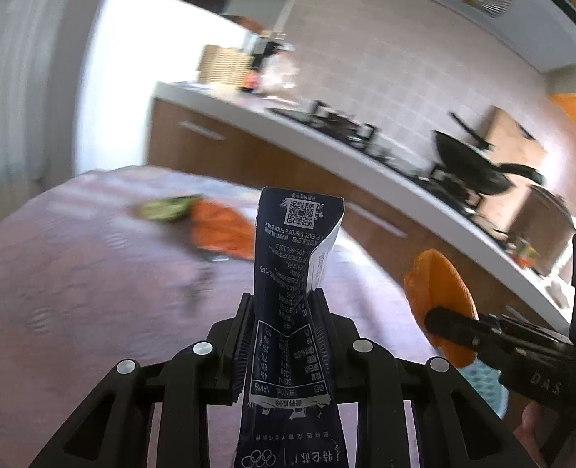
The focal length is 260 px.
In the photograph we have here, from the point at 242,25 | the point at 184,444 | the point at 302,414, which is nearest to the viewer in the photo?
the point at 184,444

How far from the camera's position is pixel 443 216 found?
1.469 ft

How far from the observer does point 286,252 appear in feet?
0.348

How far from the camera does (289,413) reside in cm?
6.8

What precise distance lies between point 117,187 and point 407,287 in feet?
1.131

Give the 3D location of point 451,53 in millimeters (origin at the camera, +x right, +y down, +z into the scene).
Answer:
(662, -730, 681)

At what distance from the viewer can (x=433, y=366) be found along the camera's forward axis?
0.214 feet

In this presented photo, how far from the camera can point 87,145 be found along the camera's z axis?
0.475m

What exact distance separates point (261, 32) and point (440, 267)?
1024 millimetres

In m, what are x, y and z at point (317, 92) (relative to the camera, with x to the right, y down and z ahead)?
(0.127, -0.602, 0.971)

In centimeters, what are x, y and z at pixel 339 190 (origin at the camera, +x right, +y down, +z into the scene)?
(10.8, -9.2, 52.6)

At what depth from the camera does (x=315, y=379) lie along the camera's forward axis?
0.246 feet

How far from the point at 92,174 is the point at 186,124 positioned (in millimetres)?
382

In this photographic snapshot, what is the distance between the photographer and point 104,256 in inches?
8.08

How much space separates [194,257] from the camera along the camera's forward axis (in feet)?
0.851

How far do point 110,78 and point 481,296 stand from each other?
3.430 ft

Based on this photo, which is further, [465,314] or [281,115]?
[281,115]

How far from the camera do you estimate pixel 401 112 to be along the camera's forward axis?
34.56 inches

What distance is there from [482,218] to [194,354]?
0.904 metres

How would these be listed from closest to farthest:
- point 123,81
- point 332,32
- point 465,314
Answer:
point 465,314
point 123,81
point 332,32

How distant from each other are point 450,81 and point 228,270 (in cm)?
107.4

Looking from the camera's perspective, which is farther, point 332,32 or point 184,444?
point 332,32

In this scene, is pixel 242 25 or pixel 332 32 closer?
pixel 242 25
